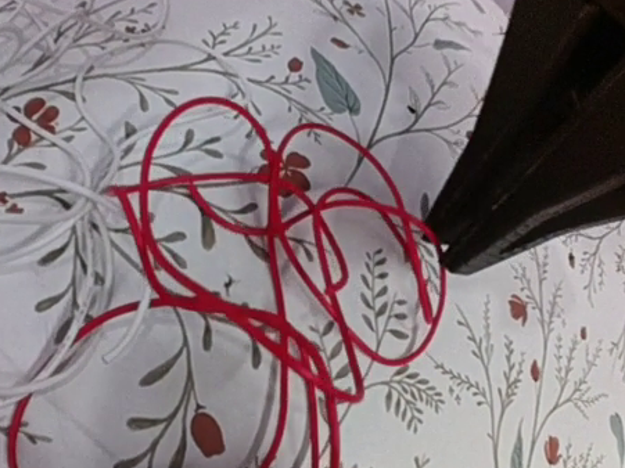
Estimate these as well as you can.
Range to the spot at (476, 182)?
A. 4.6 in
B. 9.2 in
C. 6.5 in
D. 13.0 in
A
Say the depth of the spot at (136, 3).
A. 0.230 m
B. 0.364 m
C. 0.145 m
C
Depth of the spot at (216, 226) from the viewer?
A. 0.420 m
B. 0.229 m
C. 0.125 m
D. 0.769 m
C
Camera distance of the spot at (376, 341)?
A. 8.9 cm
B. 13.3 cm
B
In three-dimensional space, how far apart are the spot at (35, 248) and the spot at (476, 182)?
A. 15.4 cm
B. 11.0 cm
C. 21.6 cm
B
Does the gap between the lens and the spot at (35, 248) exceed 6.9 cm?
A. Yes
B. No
A
